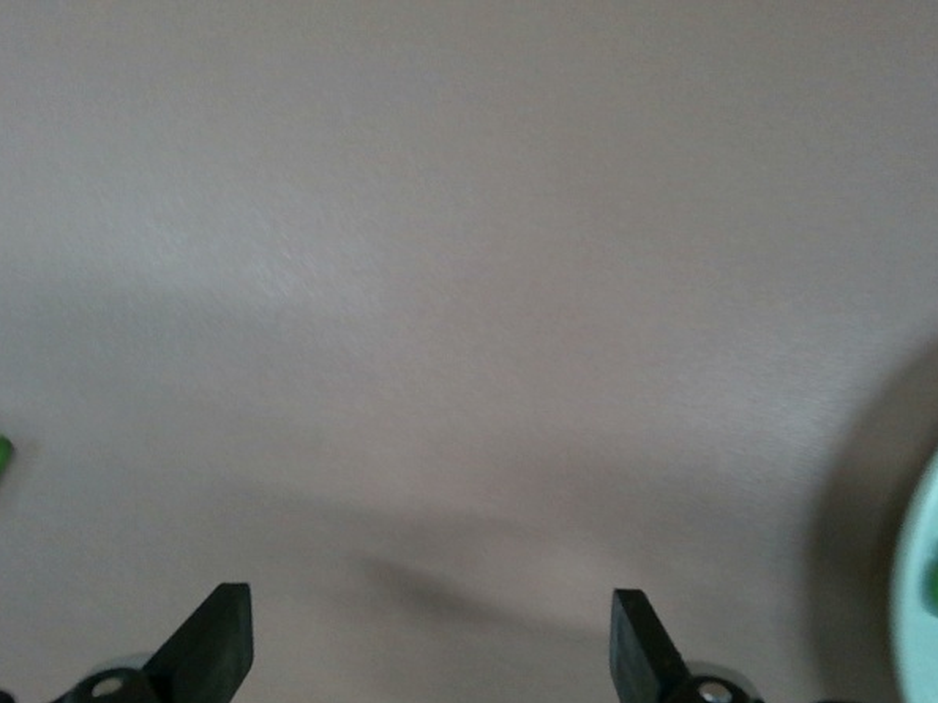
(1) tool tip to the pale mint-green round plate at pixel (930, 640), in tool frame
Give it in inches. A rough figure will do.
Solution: Right: 6 inches, down: 1 inch, forward: 1 inch.
